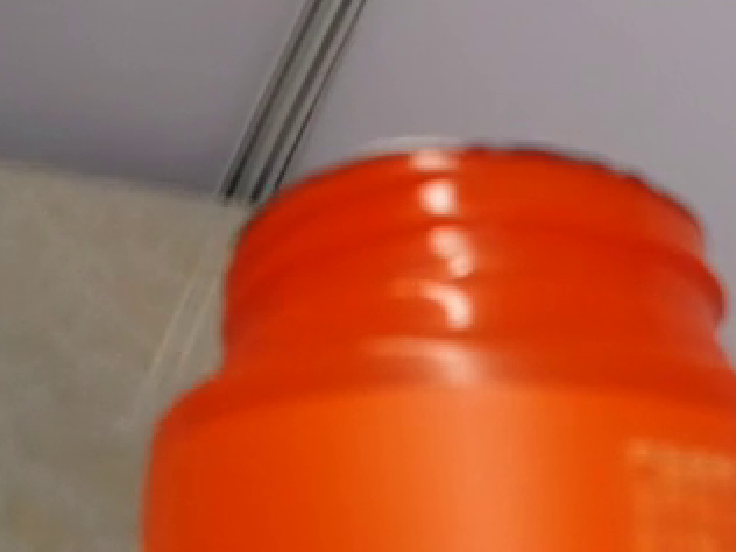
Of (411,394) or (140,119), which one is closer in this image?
(411,394)

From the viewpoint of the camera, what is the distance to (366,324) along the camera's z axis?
0.251 feet

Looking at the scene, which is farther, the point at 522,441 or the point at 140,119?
the point at 140,119

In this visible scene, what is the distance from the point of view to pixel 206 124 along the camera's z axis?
0.969m

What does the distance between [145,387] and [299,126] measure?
402mm

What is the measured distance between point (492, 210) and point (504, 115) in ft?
2.493

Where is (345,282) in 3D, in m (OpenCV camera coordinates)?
(-0.001, 0.000, 0.080)

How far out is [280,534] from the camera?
0.069 metres

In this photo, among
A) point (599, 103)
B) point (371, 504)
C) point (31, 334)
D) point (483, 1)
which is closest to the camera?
point (371, 504)

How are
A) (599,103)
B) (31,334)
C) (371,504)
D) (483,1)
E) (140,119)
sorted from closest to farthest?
1. (371,504)
2. (31,334)
3. (599,103)
4. (483,1)
5. (140,119)

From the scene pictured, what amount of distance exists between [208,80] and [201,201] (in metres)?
0.101

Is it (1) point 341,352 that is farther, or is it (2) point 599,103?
(2) point 599,103

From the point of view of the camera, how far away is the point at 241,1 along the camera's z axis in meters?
0.919

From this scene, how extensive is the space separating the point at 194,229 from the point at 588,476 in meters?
0.812

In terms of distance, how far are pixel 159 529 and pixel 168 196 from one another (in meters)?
0.834

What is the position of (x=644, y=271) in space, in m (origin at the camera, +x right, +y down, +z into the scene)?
(0.019, 0.000, 0.081)

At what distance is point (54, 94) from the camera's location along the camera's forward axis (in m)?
0.868

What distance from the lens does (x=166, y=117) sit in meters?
0.940

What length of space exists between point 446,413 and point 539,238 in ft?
0.052

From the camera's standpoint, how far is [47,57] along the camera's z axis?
847 mm

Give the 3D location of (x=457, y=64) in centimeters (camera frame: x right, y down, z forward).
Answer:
(6.5, -15.6, 86.4)

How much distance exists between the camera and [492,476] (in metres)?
0.066

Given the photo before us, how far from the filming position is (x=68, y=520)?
509mm
